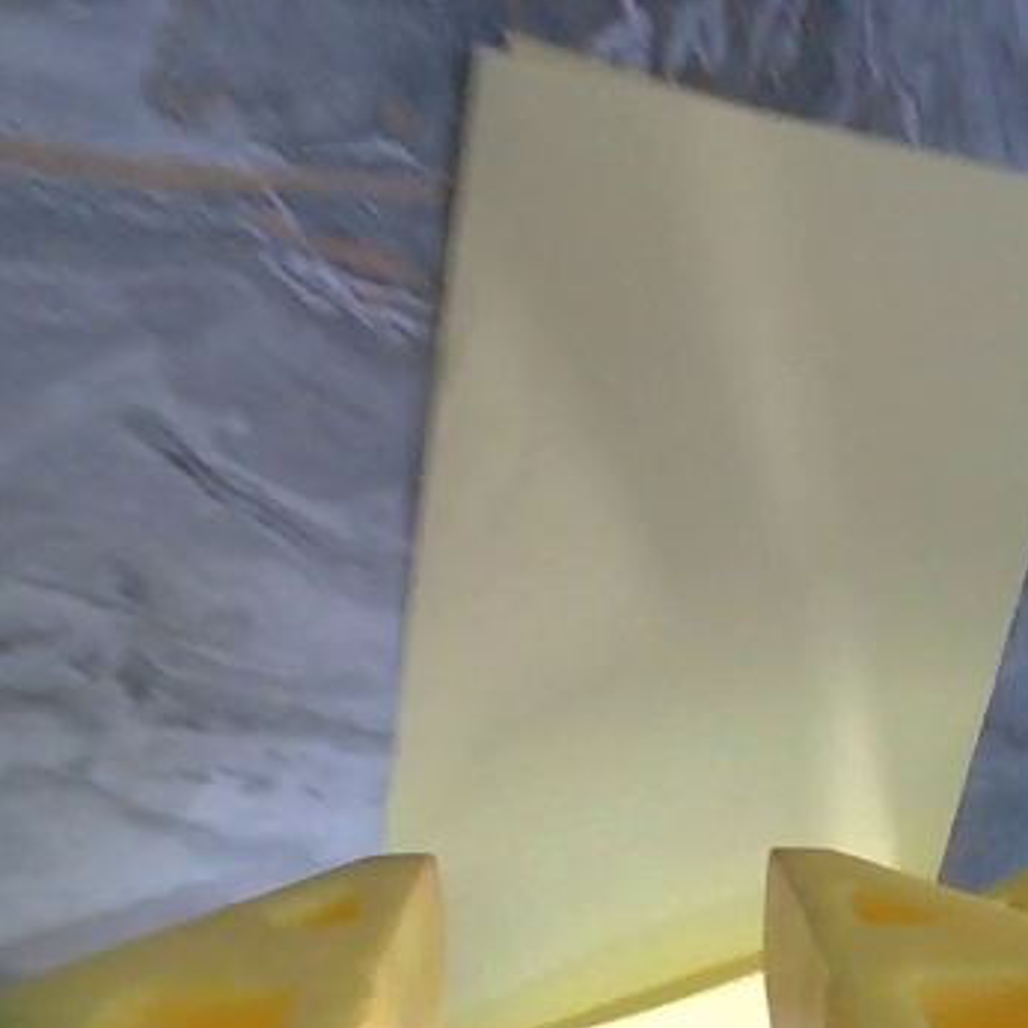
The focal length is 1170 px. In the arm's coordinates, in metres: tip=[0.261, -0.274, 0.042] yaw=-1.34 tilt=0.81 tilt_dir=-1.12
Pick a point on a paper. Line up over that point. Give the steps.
Paper: at (747, 565)
Going straight down, the gripper lands at: (383, 781)
Offset right in the image: about 0.055 m
Offset up in the image: about 0.008 m
Image right, in the arm's axes = (cos(yaw), sin(yaw)) = (cos(-1.34), sin(-1.34)) = (0.229, -0.973)
Image up, in the arm's axes = (-sin(yaw), cos(yaw)) = (0.973, 0.229)
Move = offset right * image right + offset up * image up = 0.055 * (0.229, -0.973) + 0.008 * (0.973, 0.229) = (0.020, -0.052) m
Target = tip + move = (0.261, -0.274) + (0.020, -0.052) = (0.281, -0.326) m
Distance to move = sqrt(0.020^2 + (-0.052)^2) = 0.056 m
Lined up before the move (within 0.02 m)? 0.056 >= 0.02, so no
